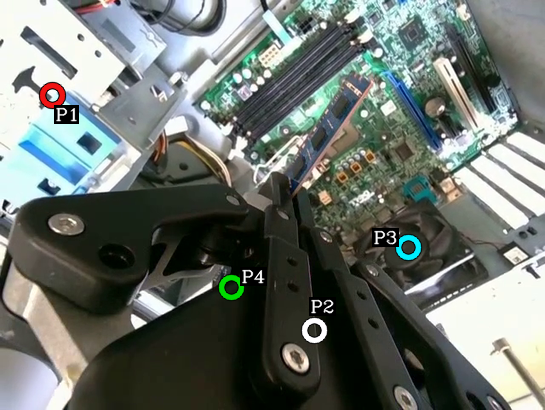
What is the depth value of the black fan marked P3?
approximately 31.6 cm
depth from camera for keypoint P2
approximately 7.2 cm
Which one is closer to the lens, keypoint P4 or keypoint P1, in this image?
keypoint P4
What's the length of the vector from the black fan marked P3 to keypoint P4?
approximately 27.2 cm
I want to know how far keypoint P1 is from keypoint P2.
approximately 19.3 cm
